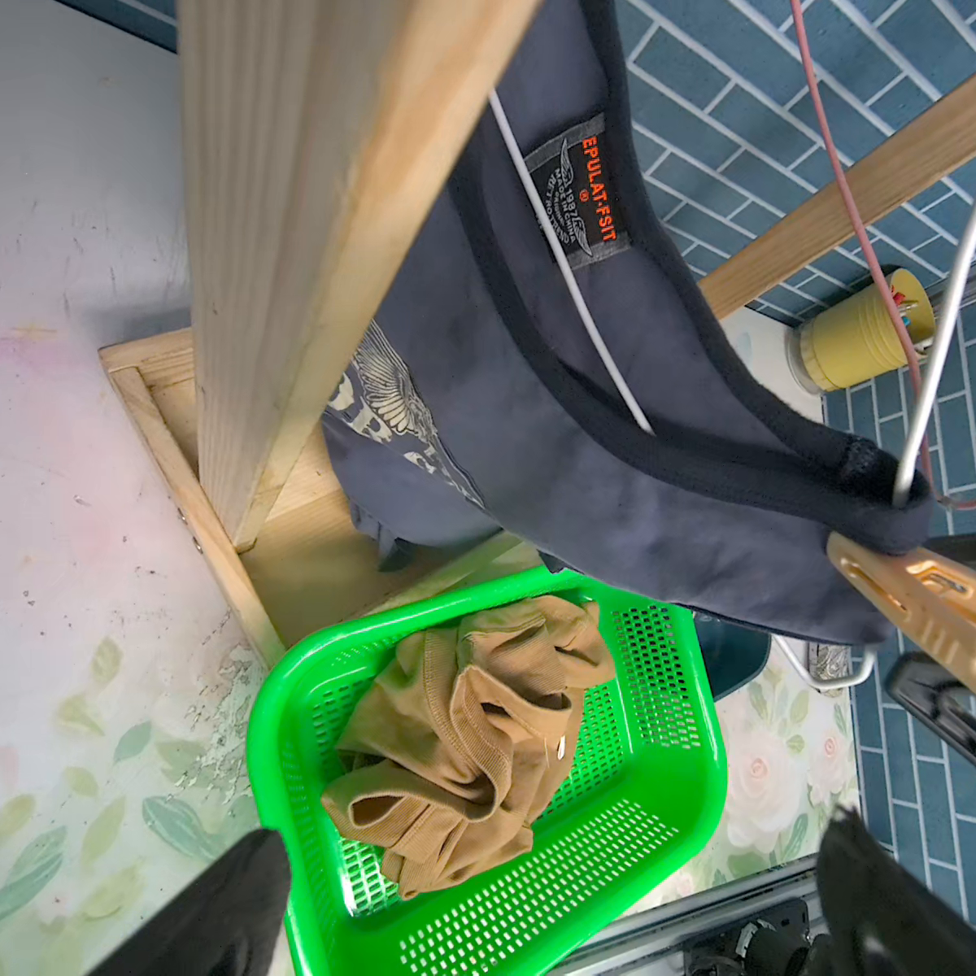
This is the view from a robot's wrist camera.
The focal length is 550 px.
Which is the more distant of the tan cloth seen at 460,737 and the green basket seen at 628,821?
A: the tan cloth
B: the green basket
B
Give me the width of the tan cloth seen at 460,737, please.
A: 17.9 cm
B: 27.6 cm
C: 42.5 cm
A
Could you estimate how far the clothespin seen at 943,601 is from the camera?
A: 16.8 cm
B: 28.2 cm
A
